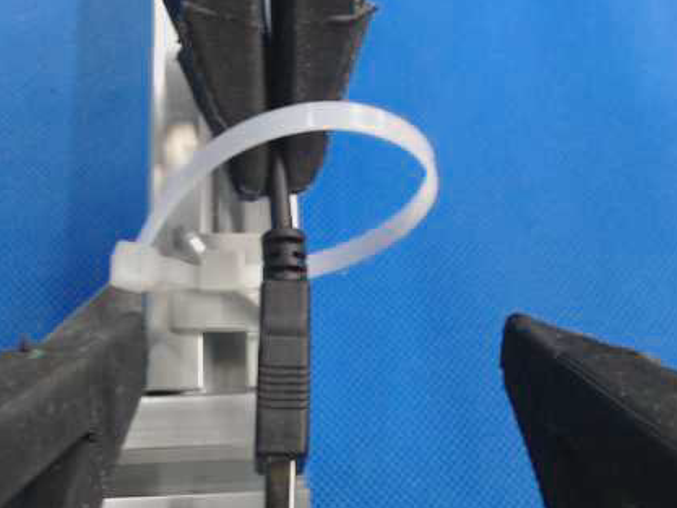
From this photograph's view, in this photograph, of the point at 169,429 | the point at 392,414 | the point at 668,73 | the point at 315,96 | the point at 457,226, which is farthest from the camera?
the point at 668,73

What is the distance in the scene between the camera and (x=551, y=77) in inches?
10.17

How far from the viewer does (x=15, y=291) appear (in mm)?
219

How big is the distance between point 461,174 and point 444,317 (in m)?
0.04

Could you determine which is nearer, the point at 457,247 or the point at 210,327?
the point at 210,327

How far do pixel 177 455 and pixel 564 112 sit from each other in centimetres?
13.2

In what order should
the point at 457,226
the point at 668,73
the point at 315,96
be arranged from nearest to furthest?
1. the point at 315,96
2. the point at 457,226
3. the point at 668,73

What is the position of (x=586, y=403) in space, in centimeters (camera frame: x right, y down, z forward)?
(2.8, 1.7, 11.5)

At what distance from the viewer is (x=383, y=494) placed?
203mm

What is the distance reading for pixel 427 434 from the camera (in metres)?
0.21

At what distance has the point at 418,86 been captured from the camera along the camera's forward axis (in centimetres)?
25.4

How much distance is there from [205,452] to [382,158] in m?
0.09

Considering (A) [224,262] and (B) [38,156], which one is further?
(B) [38,156]

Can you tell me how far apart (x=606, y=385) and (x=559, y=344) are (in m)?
0.02

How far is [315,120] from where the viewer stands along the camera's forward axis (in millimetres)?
140

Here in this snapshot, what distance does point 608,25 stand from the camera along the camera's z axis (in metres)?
0.27

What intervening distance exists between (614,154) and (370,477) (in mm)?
100

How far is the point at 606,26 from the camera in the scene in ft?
0.88

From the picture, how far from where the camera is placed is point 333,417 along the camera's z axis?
8.28 inches

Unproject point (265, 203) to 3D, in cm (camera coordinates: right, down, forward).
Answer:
(-1.4, -1.0, 19.9)

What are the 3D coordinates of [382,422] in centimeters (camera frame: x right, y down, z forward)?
(0.9, 3.5, 21.1)

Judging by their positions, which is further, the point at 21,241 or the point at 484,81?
the point at 484,81

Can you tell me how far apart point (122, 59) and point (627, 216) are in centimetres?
12.5
